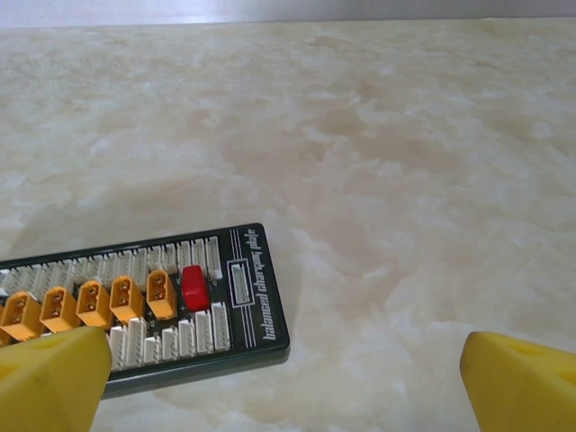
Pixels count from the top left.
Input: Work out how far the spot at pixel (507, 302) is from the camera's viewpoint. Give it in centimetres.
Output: Roughly 17.6 cm.
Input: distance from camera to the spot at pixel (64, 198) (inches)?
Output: Roughly 8.7 in.
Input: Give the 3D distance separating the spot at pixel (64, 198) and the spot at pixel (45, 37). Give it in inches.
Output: Roughly 10.4 in.
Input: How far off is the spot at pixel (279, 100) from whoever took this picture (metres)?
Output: Roughly 0.294 m.
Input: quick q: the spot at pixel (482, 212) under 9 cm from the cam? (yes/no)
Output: No.
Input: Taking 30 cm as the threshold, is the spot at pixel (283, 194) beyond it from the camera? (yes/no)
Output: No.
